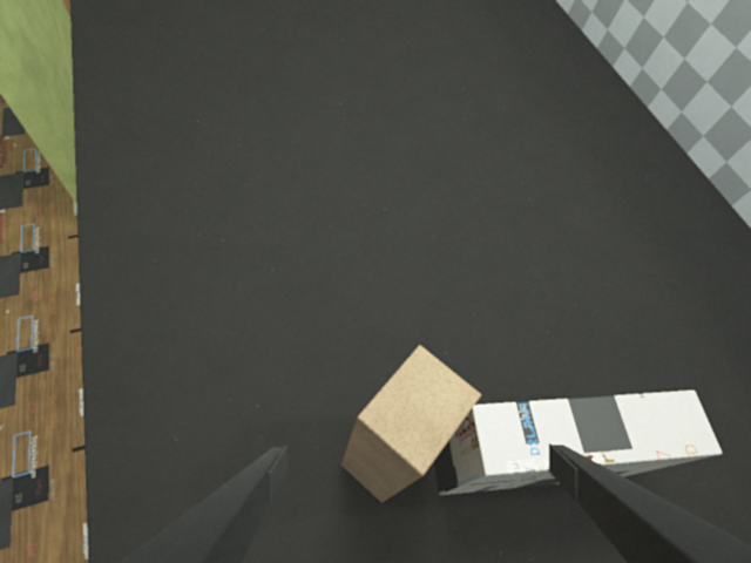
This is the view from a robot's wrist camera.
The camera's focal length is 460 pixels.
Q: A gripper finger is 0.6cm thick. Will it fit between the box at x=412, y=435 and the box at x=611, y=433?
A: Yep.
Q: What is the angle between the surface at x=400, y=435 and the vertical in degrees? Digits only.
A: 90
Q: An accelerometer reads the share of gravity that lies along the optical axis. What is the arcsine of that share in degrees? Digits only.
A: 59
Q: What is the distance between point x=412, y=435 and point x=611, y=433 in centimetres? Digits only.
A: 16.9
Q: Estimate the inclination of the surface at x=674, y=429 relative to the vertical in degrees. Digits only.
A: 90
